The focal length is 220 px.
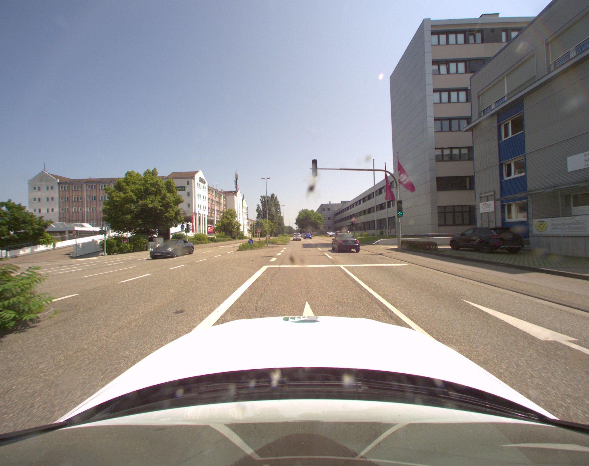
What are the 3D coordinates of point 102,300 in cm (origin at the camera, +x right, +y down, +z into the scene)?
(-473, 164, 561)

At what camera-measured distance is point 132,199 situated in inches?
1041

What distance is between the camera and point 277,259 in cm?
1298

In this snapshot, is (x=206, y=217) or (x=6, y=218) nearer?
(x=6, y=218)

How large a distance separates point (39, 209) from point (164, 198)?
59.7 metres

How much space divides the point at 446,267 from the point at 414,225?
21.6 meters

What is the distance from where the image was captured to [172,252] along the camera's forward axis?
18704 mm

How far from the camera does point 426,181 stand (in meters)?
25.1

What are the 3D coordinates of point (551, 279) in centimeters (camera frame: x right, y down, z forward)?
(687, 124, 589)

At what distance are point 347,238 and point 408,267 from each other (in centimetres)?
665

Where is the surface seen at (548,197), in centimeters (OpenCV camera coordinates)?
(1502, -208, 1295)

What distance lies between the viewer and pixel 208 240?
1837 inches

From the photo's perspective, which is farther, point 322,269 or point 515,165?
point 515,165

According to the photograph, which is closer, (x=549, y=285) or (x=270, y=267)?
(x=549, y=285)

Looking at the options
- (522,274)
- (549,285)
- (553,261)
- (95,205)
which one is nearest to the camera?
(549,285)

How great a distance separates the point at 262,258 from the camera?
13.8 metres

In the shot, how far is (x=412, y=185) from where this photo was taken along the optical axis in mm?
24420

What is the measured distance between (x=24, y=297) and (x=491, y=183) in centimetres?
2407

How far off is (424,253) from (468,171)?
18320 millimetres

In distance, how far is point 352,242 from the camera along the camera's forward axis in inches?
624

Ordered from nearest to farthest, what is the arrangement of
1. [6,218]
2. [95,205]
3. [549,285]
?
[549,285] < [6,218] < [95,205]

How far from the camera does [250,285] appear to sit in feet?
21.9

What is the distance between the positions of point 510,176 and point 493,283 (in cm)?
1463
